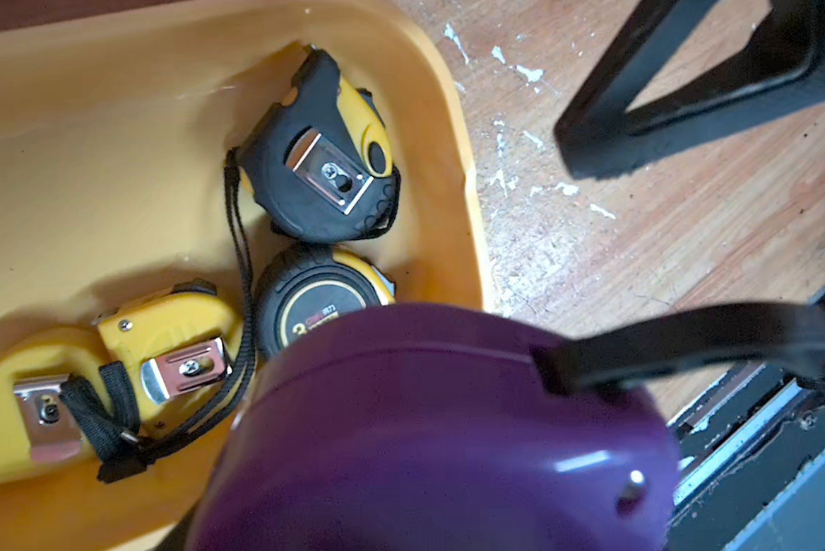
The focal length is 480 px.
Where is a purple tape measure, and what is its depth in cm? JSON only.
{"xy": [426, 452], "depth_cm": 5.4}
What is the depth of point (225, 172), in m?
0.214
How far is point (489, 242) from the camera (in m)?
0.267
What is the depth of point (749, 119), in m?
0.114
